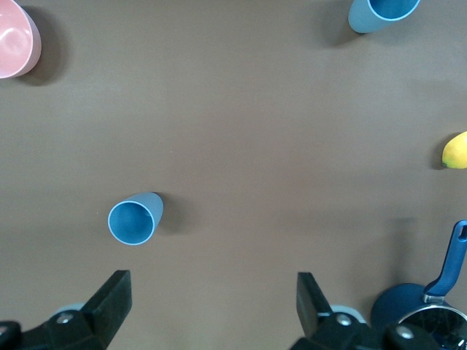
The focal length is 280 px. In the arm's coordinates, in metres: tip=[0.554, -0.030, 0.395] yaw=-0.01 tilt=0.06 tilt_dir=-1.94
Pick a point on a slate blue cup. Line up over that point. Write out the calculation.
Slate blue cup: at (133, 219)
Where the gripper would land: (232, 172)
Offset right in the picture ≈ -0.185 m
Offset up in the picture ≈ -0.082 m
Picture right, in the arm's axes = (cos(yaw), sin(yaw)) = (cos(-0.01), sin(-0.01)) = (1.000, -0.010)
Picture up, in the arm's axes = (-sin(yaw), cos(yaw)) = (0.010, 1.000)
Move = offset right · picture right + offset up · picture up = -0.185 · (1.000, -0.010) + (-0.082) · (0.010, 1.000) = (-0.186, -0.080) m
New position = tip + move = (0.554, -0.030) + (-0.186, -0.080) = (0.368, -0.110) m
Length of the move = √((-0.186)² + (-0.080)²) = 0.202 m
Lined up before the move (within 0.02 m)? 0.202 ≥ 0.02, so no
